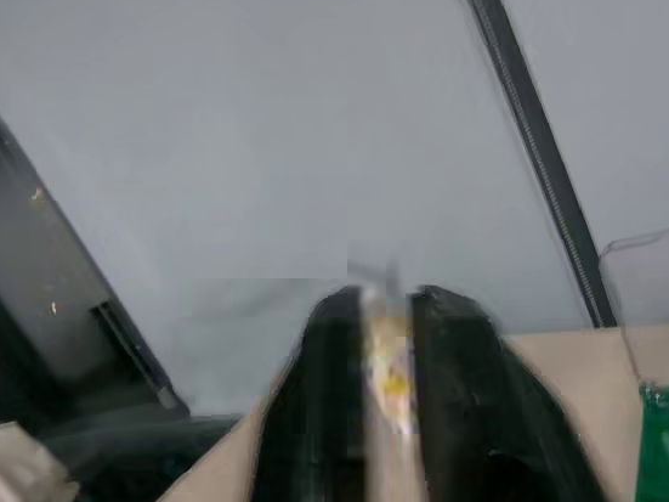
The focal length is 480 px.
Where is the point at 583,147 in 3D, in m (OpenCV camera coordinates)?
(0.314, -0.130, 0.600)

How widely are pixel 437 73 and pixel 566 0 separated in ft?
0.586

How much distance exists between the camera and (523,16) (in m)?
0.573

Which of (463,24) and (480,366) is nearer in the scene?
(480,366)

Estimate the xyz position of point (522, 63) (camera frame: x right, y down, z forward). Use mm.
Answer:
(236, -234, 598)

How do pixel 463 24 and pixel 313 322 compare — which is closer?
pixel 313 322

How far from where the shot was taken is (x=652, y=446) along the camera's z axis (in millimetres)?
366

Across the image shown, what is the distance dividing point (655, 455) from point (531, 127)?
0.416 metres

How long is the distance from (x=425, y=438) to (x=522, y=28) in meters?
0.627

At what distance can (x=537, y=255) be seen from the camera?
0.707 meters

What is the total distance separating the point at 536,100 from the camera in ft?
1.993

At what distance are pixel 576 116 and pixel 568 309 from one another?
11.32 inches

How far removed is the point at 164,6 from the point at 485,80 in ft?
1.810

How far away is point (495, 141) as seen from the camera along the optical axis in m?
0.669

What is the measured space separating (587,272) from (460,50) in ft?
1.159

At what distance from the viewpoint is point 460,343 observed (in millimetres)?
71

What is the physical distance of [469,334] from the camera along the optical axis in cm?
7.3

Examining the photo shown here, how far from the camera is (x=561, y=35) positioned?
22.06 inches

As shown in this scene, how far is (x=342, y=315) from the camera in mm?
78

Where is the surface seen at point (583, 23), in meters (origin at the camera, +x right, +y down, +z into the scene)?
(0.284, -0.260, 0.543)
